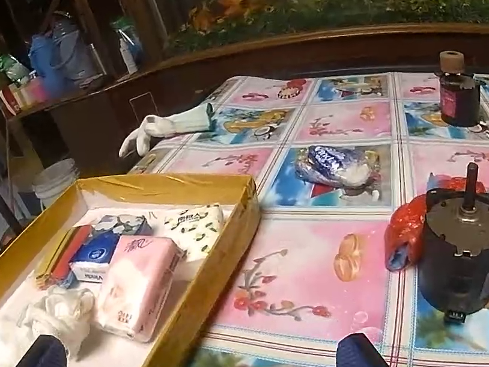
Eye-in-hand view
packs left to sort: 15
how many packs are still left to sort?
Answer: There are 15 packs left to sort.
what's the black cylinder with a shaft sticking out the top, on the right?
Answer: looks like an electric motor
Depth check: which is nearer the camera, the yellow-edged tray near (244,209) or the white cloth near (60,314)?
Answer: white cloth
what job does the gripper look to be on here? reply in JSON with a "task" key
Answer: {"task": "sorting small packs between the table and the box"}
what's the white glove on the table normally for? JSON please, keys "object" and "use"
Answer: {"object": "glove", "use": "protecting the hand during work"}
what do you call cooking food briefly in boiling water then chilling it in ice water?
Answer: blanching
